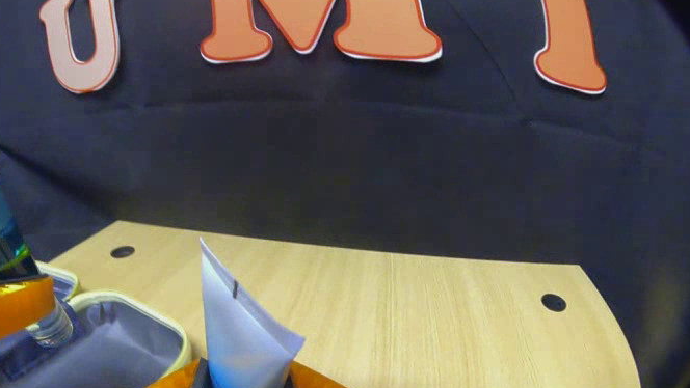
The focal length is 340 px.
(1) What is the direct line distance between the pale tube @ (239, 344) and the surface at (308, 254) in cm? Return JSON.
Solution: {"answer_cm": 48.8}
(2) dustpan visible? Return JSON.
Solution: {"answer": false}
